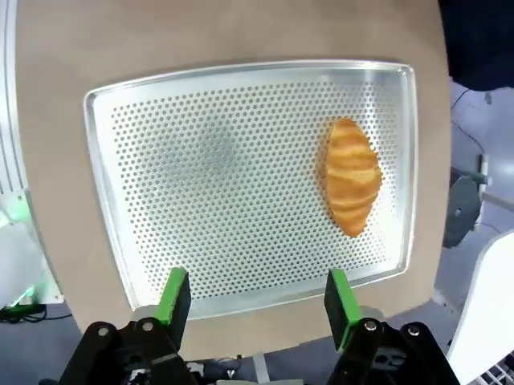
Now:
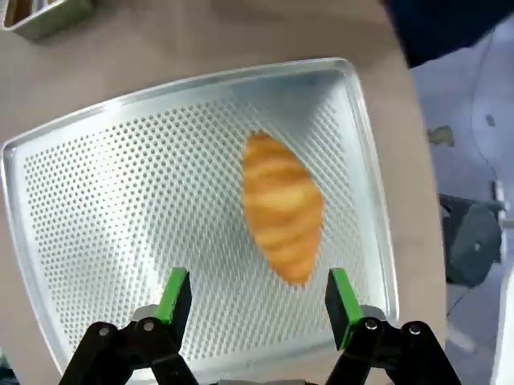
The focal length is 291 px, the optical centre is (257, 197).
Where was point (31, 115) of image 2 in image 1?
[115, 66]
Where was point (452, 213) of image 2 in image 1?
hidden
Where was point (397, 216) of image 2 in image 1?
[420, 191]
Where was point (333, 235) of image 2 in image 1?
[376, 200]
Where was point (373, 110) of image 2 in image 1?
[420, 109]
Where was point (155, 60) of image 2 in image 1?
[257, 33]
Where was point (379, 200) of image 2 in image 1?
[412, 179]
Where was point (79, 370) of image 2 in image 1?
on the gripper
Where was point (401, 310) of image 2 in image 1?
[410, 260]
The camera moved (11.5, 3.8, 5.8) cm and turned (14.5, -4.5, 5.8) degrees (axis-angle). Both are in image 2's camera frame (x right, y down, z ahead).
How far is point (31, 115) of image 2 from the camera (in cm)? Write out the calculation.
In image 1: (115, 66)
Lens distortion: too large to triangulate
Depth: about 25.4 cm
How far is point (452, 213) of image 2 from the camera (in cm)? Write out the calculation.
In image 1: hidden, so can't triangulate
Depth: about 87.2 cm
